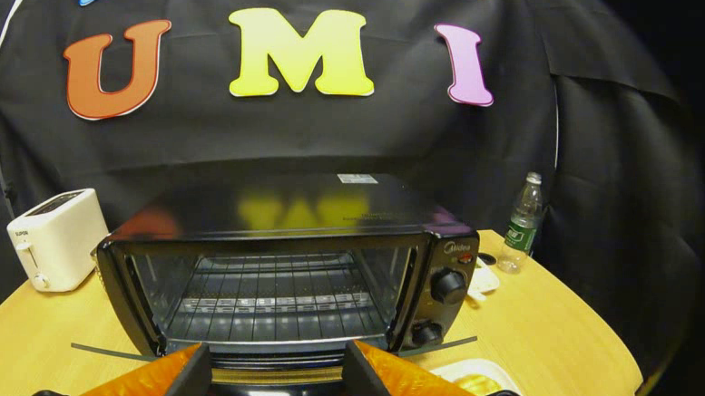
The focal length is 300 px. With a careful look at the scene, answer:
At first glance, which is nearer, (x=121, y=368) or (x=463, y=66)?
(x=121, y=368)

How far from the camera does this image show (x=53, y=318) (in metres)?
0.216

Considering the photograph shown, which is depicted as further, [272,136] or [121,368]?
[272,136]

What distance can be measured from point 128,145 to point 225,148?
23.3 centimetres

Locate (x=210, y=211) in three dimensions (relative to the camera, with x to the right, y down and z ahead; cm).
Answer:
(-12.7, 1.2, 23.9)

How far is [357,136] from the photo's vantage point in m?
0.647

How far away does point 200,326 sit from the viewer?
9.64 inches

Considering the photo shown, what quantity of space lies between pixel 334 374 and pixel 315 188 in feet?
0.771

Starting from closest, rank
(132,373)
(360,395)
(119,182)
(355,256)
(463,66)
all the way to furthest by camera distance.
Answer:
(132,373) < (360,395) < (355,256) < (119,182) < (463,66)

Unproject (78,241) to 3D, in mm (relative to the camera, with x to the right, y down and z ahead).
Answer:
(-459, 69, 323)

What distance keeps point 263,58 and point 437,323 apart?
63.4 centimetres

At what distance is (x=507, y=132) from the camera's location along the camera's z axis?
0.751 m

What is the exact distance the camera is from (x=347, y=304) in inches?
12.40

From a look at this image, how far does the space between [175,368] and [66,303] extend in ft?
1.377

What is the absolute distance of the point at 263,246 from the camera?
7.60 inches

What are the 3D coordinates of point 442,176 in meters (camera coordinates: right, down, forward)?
(0.238, -0.068, 0.736)

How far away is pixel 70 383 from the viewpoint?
0.445ft

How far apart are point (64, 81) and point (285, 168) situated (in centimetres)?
64.1

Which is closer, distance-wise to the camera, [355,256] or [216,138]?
[355,256]

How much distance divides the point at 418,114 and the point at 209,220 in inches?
23.41

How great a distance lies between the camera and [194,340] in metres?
0.222

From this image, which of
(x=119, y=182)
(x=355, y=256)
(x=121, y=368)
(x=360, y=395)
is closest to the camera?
(x=360, y=395)

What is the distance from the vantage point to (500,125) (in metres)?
0.741
